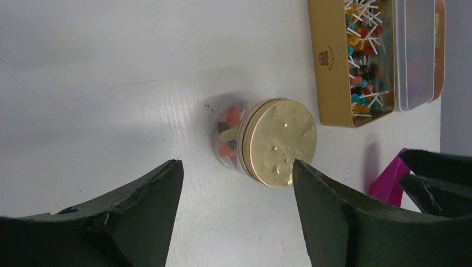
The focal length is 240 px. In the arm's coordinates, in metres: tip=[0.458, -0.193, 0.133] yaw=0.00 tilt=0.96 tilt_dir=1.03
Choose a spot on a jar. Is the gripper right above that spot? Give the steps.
Jar: at (264, 133)
Where the gripper would land: (173, 145)
Error right in the image ≈ 0.054 m
Error up in the image ≈ 0.014 m
Image right, in the arm's axes = (cos(yaw), sin(yaw)) = (cos(0.00), sin(0.00)) = (1.000, 0.000)
Image up, in the arm's axes = (-sin(yaw), cos(yaw)) = (0.000, 1.000)
Move = error right * image right + error up * image up = 0.054 * (1.000, 0.000) + 0.014 * (0.000, 1.000) = (0.054, 0.014) m
Goal = tip + move = (0.458, -0.193) + (0.054, 0.014) = (0.512, -0.179) m
Length of the move = sqrt(0.054^2 + 0.014^2) = 0.056 m
Lined up (within 0.02 m)? 0.056 >= 0.02, so no
